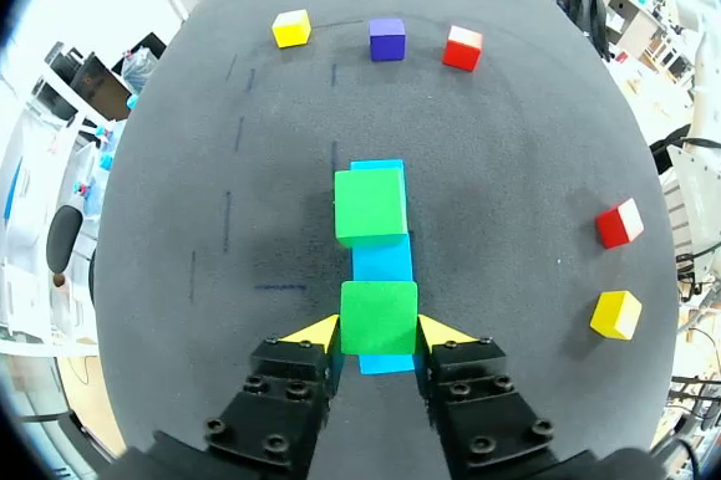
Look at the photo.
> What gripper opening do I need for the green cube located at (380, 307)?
2.8 cm
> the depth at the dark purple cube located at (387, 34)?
18.0 cm
